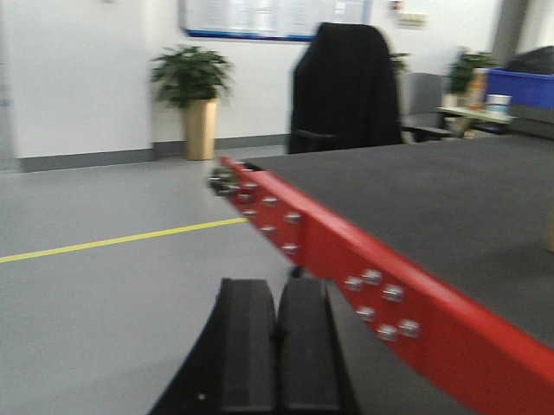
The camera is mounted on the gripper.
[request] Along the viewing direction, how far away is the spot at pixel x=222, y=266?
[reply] 222 cm
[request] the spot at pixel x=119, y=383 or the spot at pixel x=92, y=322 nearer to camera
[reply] The spot at pixel x=119, y=383
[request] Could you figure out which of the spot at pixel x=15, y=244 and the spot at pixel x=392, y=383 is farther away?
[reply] The spot at pixel x=15, y=244
